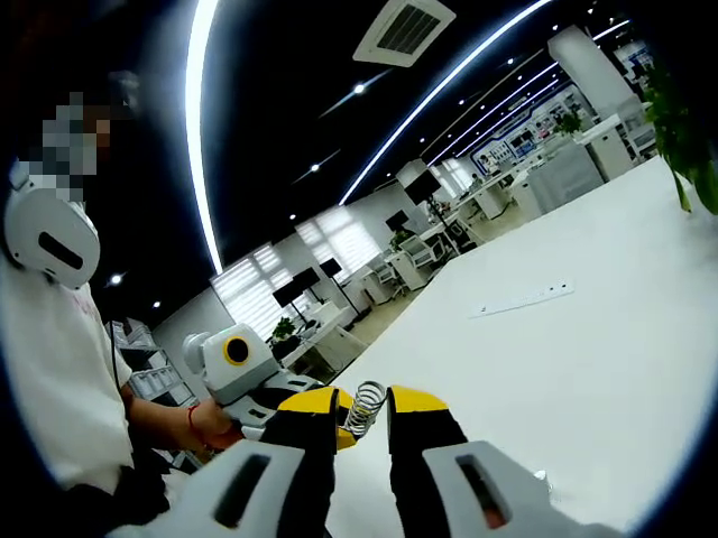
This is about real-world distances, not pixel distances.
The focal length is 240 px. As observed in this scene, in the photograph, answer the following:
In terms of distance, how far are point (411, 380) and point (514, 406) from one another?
287mm

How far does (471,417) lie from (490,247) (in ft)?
2.88

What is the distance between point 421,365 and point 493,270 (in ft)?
1.44

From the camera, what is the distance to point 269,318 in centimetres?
448.0

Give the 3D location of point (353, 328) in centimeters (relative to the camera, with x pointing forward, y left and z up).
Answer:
(486.9, 20.6, -107.6)

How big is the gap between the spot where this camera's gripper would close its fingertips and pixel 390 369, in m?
0.55

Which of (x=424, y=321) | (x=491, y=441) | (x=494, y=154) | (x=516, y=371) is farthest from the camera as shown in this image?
(x=494, y=154)

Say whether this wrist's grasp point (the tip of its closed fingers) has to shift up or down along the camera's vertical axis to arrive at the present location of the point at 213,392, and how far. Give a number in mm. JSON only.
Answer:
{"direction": "down", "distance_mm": 47}

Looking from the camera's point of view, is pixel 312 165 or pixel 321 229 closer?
pixel 312 165

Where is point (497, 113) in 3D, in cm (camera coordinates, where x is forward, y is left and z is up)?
(481.1, -389.1, 477.7)

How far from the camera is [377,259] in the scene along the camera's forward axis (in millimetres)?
5107

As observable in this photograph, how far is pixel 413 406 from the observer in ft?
0.27

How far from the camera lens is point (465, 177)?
220.19 inches

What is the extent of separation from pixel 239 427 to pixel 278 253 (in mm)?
5145

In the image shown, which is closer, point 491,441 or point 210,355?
point 210,355

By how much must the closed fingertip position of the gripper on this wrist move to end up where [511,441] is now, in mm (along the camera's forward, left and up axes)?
(78, -185, -148)

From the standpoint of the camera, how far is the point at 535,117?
416.8cm

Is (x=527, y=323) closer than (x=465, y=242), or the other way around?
(x=527, y=323)

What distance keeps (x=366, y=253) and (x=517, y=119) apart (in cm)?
602.5

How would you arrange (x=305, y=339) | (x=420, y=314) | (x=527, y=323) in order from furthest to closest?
(x=305, y=339) > (x=420, y=314) > (x=527, y=323)

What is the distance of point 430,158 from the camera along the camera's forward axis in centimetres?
540.4

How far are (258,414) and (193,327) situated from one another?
4925mm

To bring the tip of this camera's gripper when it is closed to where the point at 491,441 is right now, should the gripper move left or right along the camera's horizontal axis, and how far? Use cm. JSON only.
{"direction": "right", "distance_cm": 16.8}

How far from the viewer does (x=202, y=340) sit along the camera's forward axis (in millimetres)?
202

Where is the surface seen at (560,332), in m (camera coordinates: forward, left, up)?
(0.292, -0.336, -0.093)

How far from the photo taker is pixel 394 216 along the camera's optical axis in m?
5.60

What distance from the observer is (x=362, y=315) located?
5311 millimetres
